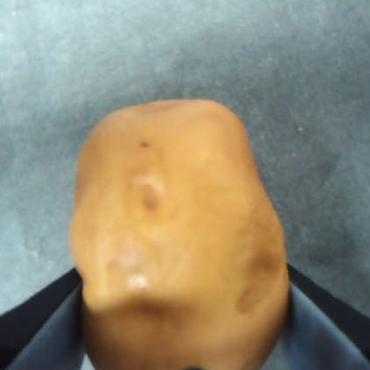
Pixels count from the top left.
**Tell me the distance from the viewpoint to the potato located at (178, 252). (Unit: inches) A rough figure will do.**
approximately 3 inches

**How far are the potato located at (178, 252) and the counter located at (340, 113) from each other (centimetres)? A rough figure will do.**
approximately 10 centimetres

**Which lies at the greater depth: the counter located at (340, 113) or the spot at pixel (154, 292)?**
the counter located at (340, 113)

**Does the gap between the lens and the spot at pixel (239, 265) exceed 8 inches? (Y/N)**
N

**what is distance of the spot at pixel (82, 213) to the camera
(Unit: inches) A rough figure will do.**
approximately 4 inches

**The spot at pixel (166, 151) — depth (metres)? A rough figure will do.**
approximately 0.10 metres

